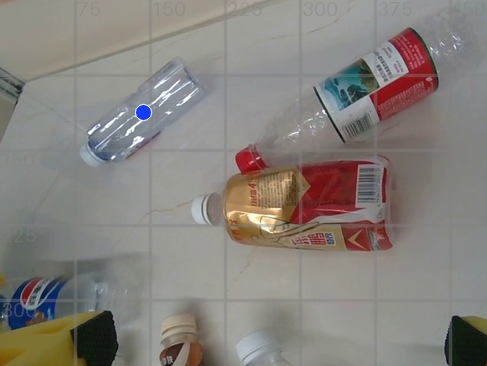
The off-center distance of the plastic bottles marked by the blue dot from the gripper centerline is 7 inches to the left.
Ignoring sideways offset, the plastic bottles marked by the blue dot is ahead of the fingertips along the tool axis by 14 inches.
